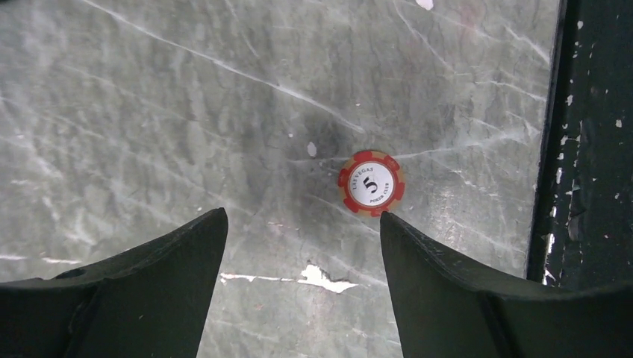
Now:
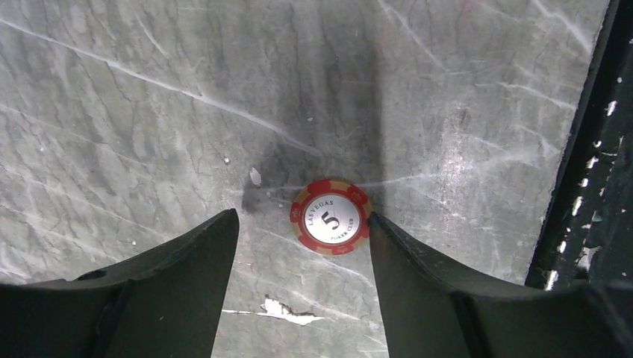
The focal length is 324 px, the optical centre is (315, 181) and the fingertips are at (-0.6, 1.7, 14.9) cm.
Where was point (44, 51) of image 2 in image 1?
[168, 52]
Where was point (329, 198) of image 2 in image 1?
[370, 165]
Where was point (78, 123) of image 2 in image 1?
[179, 104]
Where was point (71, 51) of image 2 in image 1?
[188, 53]
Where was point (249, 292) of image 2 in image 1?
[293, 258]
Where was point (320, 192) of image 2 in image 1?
[363, 160]
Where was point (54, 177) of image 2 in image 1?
[146, 149]
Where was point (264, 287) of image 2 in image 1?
[307, 252]
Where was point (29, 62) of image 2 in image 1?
[155, 59]
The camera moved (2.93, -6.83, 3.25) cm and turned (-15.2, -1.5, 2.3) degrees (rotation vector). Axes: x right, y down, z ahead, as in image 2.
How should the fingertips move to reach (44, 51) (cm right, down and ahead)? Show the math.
Match in image 1: (168, 52)
Lens distortion: small
With the camera's turn undone = (168, 52) rotated by (15.2, 1.5, -2.3) degrees = (148, -52)
Shift in x = 148 − 44 = 104 px
Pixels from centre = 148 − 315 = -167 px
Depth = (focal length × move right − pixels from centre × move ahead) ÷ shift = (324 × 2.93 − (-167) × 3.25) ÷ 104 = (949.32 − (-542.75)) ÷ 104 = 1492.07 ÷ 104 = 14.3 cm
Right of the camera ≈ -12.2 cm
Down from the camera ≈ -5.8 cm
From the fingertips = (right, down, depth) − fingertips = (-12.2, -5.8, 14.3) − (-0.6, 1.7, 14.9) = (-11.6, -7.5, -0.6) cm
Is that point where the fingertips would close? no
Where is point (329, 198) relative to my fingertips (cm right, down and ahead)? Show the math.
Match in image 1: (370, 165)
Lens distortion: small
With the camera's turn undone = (370, 165) rotated by (15.2, 1.5, -2.3) degrees = (379, 73)
Shift in y = 73 − 198 = -125 px
Pixels from centre = 73 − 181 = -108 px
Depth = (focal length × move down − pixels from centre × move ahead) ÷ shift = (324 × (-6.83) − (-108) × 3.25) ÷ (-125) = (-2212.92 − (-351)) ÷ (-125) = -1861.92 ÷ (-125) = 14.9 cm
Right of the camera = (x − centre x) × depth ÷ focal length = (329 − 315) × 14.9 ÷ 324 = 0.6 cm
Down from the camera = (y − centre y) × depth ÷ focal length = (198 − 181) × 14.9 ÷ 324 = 0.8 cm
From the fingertips = (right, down, depth) − fingertips = (0.6, 0.8, 14.9) − (-0.6, 1.7, 14.9) = (1.2, -0.9, 0.0) cm
Is that point where the fingertips would close? maybe
